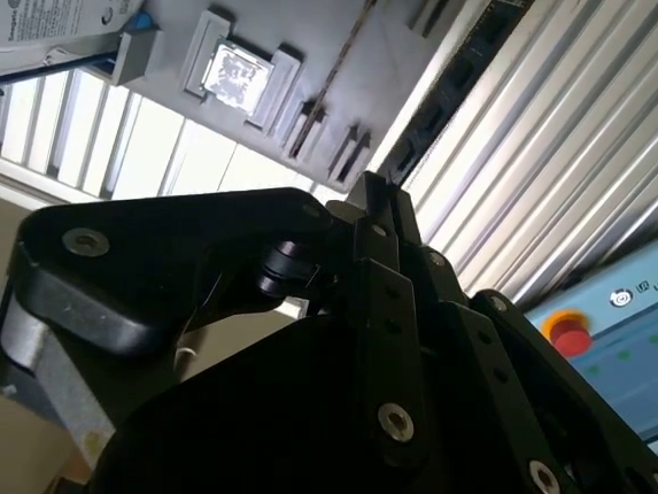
> Tell me if the small square silver processor chip is wider than 6.8 cm. True or false?
false
